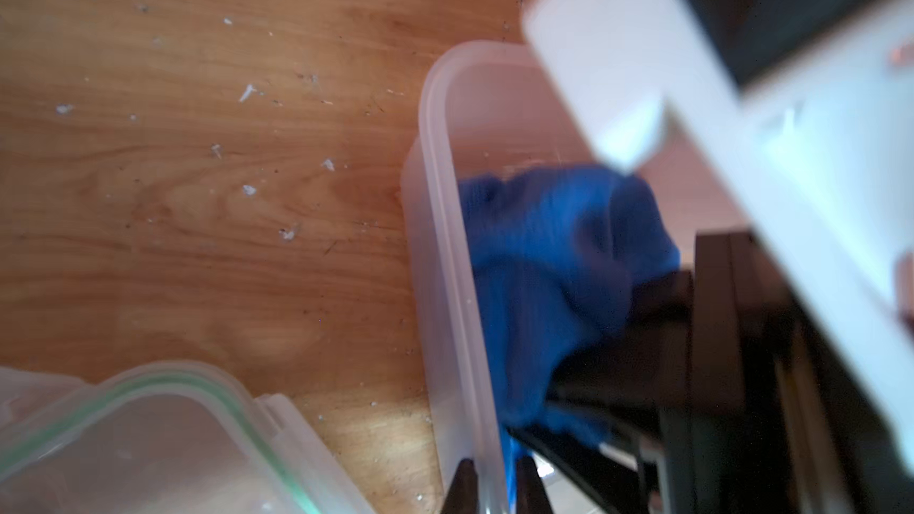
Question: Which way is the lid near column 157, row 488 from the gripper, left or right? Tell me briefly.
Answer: Left for the lid near column 157, row 488.

